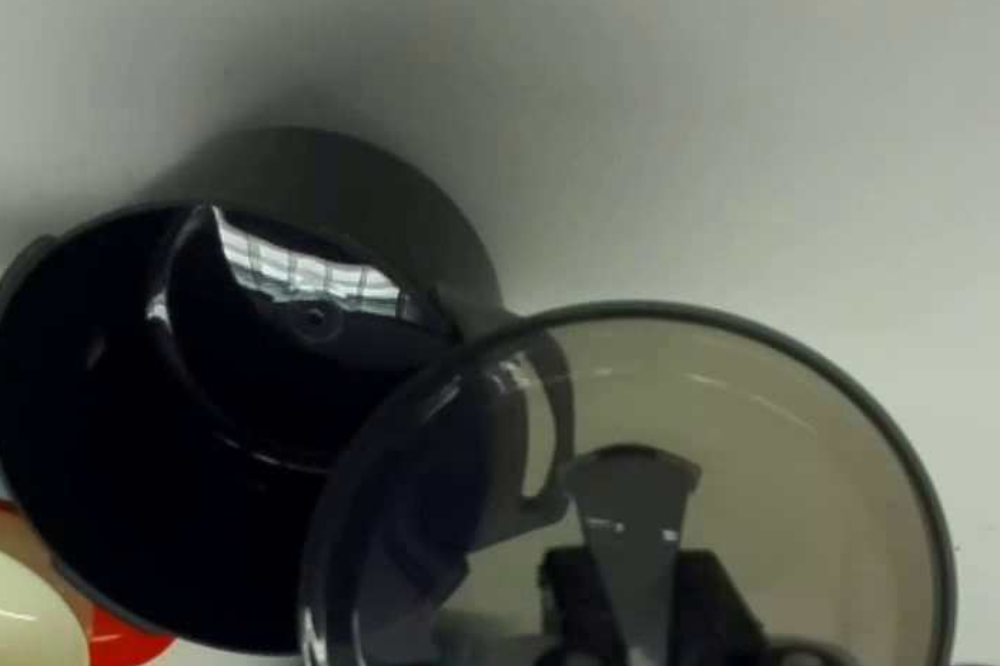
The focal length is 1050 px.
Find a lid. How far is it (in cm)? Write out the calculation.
Location: (635, 415)
Edges: (321, 504), (935, 496)
Apparent size = sqrt((935 - 321)^2 + (504 - 496)^2) = 614 px
Actual size: about 10.4 cm
Depth = focal length * actual size / apparent size = 1050 * 10.4 / 614 = 17.8 cm
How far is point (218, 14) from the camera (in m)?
0.26
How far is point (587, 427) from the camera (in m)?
0.18
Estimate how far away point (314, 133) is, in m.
0.26
